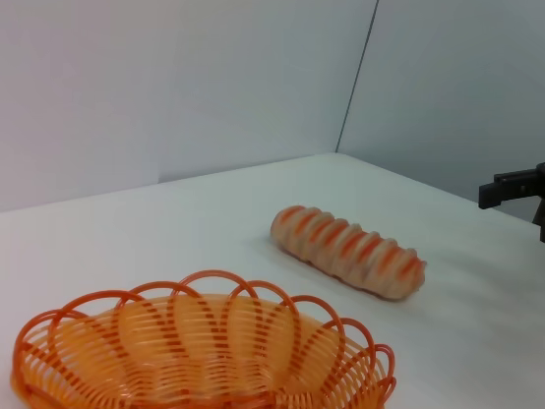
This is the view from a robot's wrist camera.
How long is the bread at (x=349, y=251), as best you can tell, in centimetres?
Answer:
13.9 cm
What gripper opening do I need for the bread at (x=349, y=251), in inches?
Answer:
2.0 in
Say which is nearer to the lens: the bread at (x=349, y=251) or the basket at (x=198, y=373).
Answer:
the basket
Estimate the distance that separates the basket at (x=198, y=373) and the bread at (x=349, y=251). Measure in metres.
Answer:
0.200 m
